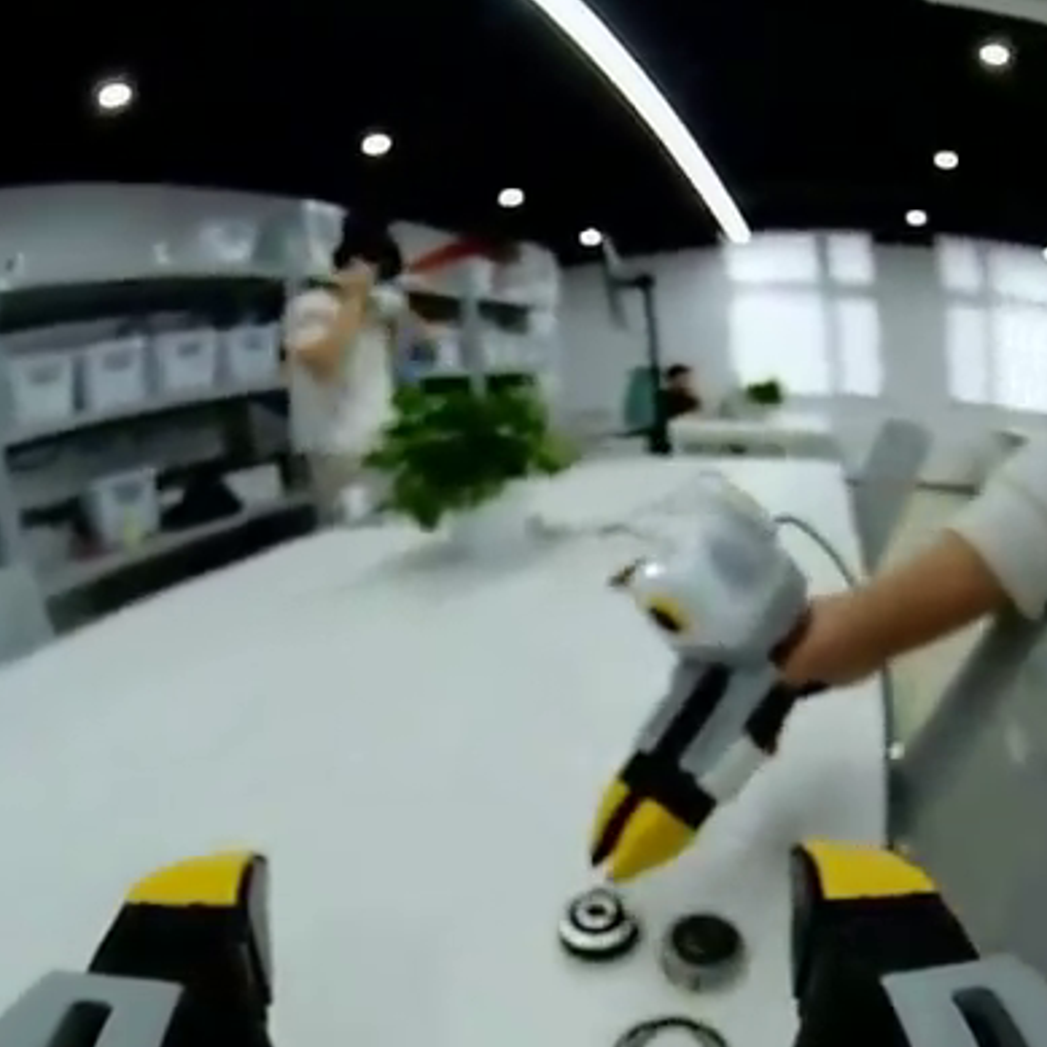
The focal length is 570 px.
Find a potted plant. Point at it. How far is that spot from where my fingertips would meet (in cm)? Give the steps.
Where the fingertips would meet: pixel (534, 859), depth ≈ 11.6 cm
Potted plant: pixel (456, 453), depth ≈ 86.2 cm
Forward = object depth - fingertip depth = 86.2 - 11.6 = 74.6 cm
Right of the fingertips ≈ -9.9 cm
Down from the fingertips ≈ -27.2 cm
Straight-line distance = √(forward² + right² + down²) = √(74.6² + (-9.9)² + (-27.2)²) = 80.0 cm
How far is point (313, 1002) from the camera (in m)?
0.23
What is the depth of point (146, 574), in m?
2.31
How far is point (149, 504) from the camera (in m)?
2.02
